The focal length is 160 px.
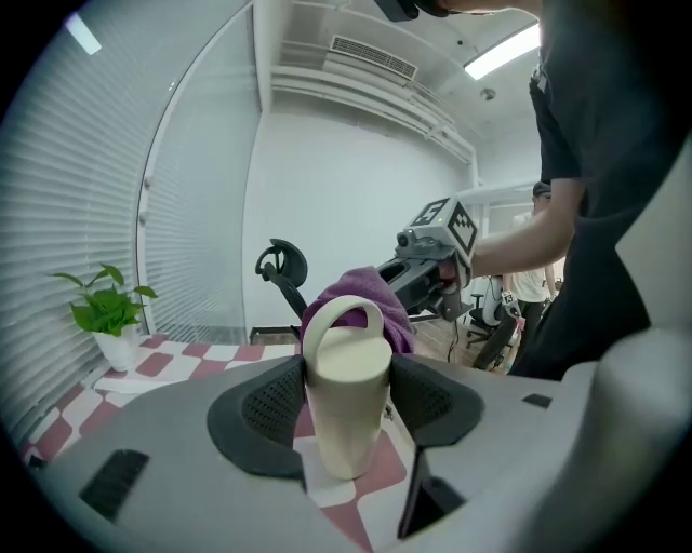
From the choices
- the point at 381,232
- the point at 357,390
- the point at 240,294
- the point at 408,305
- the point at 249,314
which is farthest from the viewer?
the point at 381,232

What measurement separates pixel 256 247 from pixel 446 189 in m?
3.033

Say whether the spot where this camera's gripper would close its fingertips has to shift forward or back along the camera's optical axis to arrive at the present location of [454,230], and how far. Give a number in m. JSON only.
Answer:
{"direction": "forward", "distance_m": 0.052}

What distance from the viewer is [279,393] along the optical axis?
62mm

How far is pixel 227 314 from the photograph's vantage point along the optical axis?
40.53 inches

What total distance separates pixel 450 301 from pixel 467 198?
2.852 metres

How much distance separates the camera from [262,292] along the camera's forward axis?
1.498 metres

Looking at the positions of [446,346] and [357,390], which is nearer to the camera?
[357,390]

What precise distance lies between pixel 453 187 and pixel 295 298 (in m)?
3.389

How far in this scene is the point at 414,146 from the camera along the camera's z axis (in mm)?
2116

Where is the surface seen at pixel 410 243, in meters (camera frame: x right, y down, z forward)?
(0.084, -0.043, 0.209)

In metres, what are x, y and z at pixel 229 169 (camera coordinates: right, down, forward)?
(-0.818, -0.741, 0.870)

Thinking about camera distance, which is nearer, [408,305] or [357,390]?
[357,390]

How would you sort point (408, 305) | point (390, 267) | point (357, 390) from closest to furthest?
point (357, 390) → point (408, 305) → point (390, 267)

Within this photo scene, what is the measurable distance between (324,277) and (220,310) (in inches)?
41.80

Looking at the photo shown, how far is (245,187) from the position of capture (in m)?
1.283

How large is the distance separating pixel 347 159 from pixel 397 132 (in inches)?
45.58

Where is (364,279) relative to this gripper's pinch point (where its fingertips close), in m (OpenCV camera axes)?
(0.009, -0.050, 0.052)

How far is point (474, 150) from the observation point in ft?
6.129

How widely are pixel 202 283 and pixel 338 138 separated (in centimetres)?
208.0

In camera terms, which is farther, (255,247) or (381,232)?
(381,232)

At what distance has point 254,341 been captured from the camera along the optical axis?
153.6 centimetres

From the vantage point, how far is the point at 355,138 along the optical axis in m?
1.747

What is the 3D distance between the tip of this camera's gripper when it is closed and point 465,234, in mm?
177

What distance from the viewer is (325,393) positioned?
7.6cm

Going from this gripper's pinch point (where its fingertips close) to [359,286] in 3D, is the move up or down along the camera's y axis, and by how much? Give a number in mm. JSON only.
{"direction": "up", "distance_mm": 42}

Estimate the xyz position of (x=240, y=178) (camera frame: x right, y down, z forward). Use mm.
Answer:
(-893, -809, 1104)
